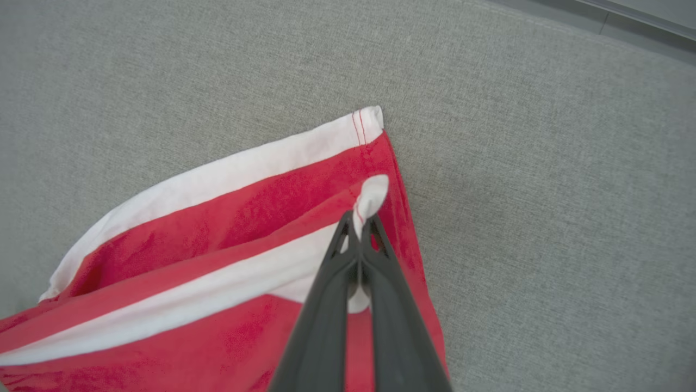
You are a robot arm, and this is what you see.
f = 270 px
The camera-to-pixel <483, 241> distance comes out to 17.2 centimeters.
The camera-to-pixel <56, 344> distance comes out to 16.8 centimeters.
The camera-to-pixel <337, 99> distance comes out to 18.2 centimeters.
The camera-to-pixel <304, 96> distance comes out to 18.5 centimeters.
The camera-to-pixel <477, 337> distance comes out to 17.5 centimeters.
